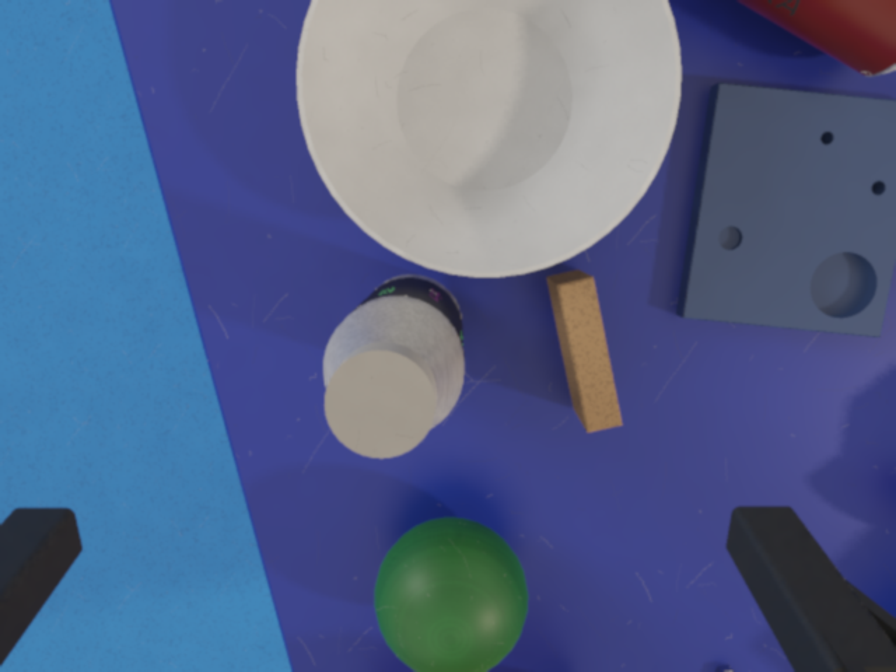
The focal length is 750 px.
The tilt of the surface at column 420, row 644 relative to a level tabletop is 23°.
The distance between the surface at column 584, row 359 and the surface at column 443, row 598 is 4.3 in.
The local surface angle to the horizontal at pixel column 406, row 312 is 70°.
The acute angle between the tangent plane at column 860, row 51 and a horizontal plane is 77°.
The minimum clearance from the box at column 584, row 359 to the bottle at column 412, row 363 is 1.6 in.
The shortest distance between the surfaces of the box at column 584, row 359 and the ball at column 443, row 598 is 2.4 in.
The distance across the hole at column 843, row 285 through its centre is 1.1 in.
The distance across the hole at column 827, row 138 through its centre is 0.2 in.
